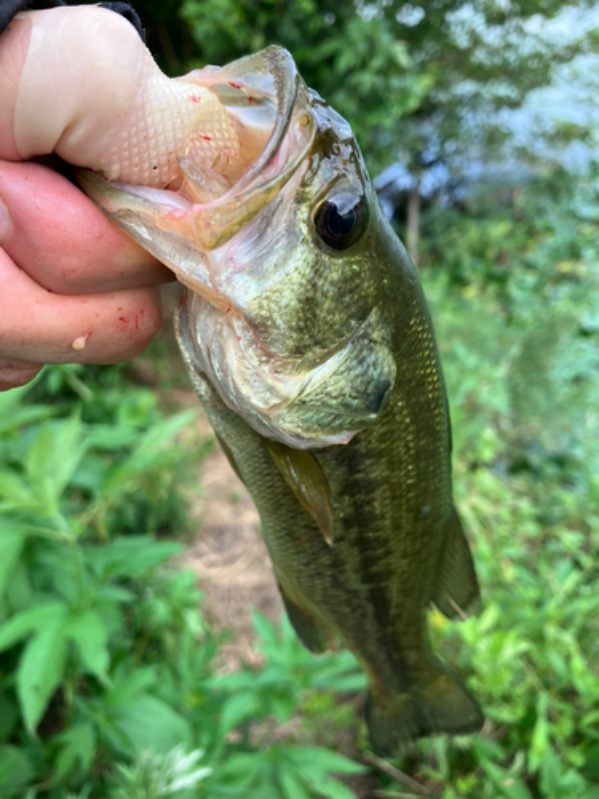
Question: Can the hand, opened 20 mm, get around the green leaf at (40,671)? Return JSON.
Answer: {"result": false}

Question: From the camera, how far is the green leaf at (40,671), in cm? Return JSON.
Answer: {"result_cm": 52.5}

